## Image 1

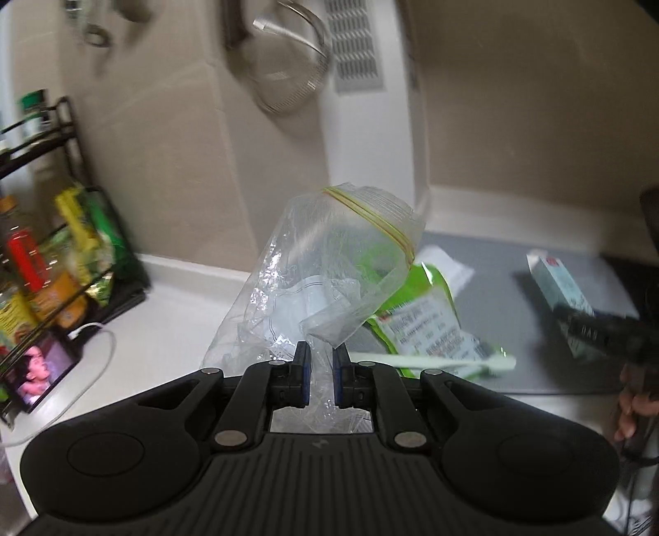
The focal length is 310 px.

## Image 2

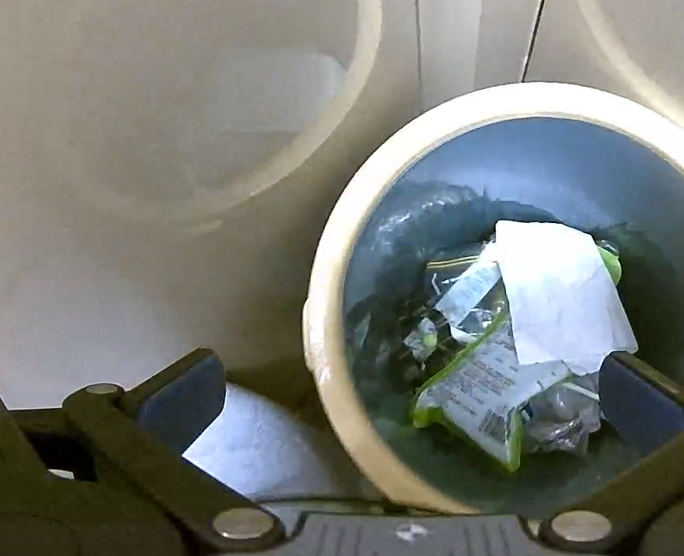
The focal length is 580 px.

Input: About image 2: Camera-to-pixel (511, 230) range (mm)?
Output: The z-distance from the camera to pixel (511, 230) is 503 mm.
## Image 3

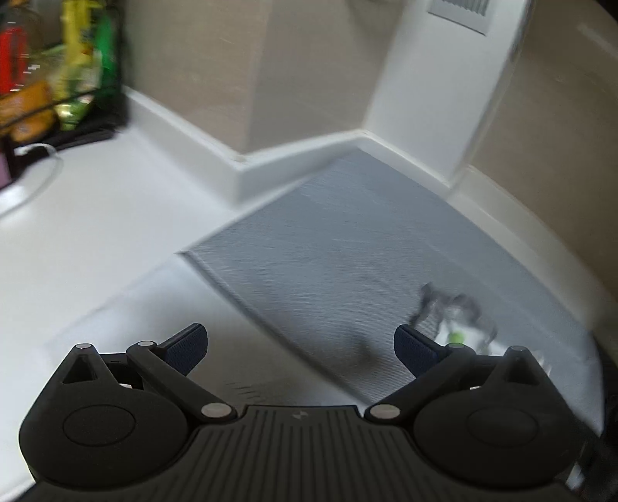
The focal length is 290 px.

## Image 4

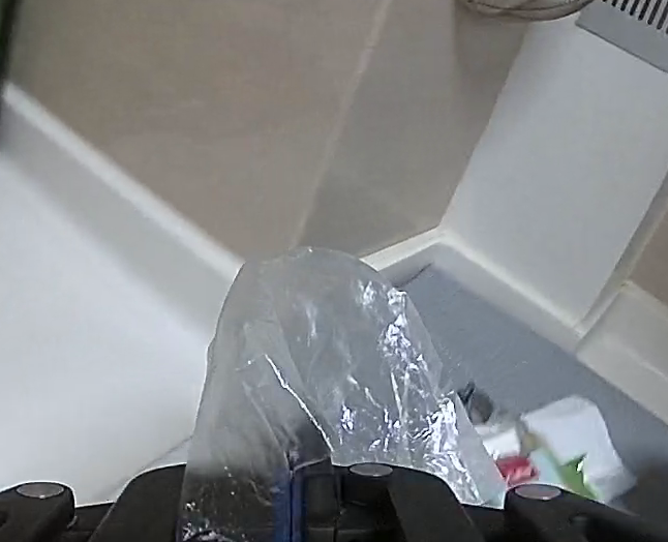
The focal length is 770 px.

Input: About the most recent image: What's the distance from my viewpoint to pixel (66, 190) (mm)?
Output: Seen from the camera, pixel (66, 190) lies at a depth of 564 mm.
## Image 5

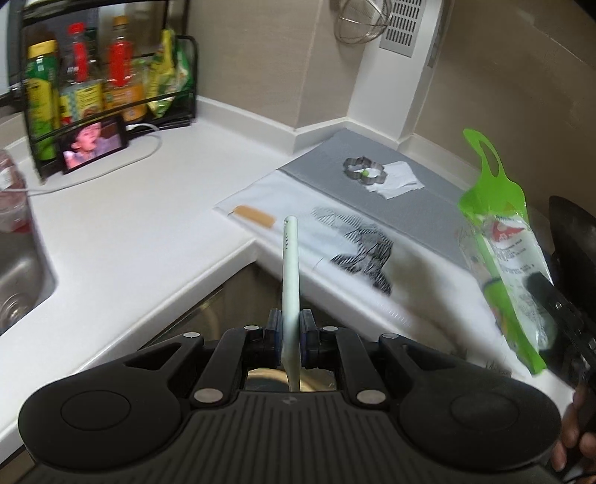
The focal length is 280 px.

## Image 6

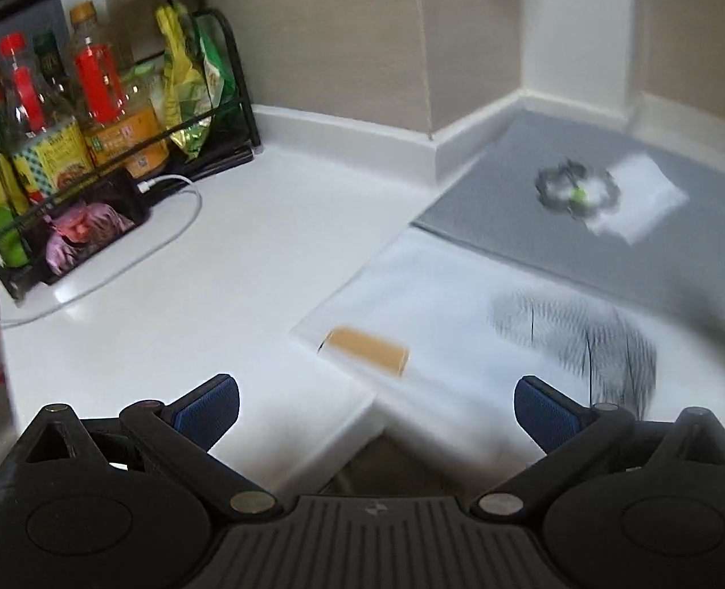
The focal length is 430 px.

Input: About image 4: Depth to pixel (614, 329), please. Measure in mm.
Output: The depth of pixel (614, 329) is 728 mm.
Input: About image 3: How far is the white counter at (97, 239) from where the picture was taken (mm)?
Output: The camera is separated from the white counter at (97, 239) by 225 mm.
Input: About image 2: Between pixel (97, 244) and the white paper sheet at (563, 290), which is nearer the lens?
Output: From the camera's viewpoint, the closer of the white paper sheet at (563, 290) and pixel (97, 244) is pixel (97, 244).
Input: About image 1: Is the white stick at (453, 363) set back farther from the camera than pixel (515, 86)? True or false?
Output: false
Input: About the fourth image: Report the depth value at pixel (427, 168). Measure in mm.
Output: The camera depth at pixel (427, 168) is 567 mm.
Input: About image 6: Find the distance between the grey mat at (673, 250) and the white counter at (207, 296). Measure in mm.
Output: Taking depth into account, the grey mat at (673, 250) and the white counter at (207, 296) are 426 mm apart.
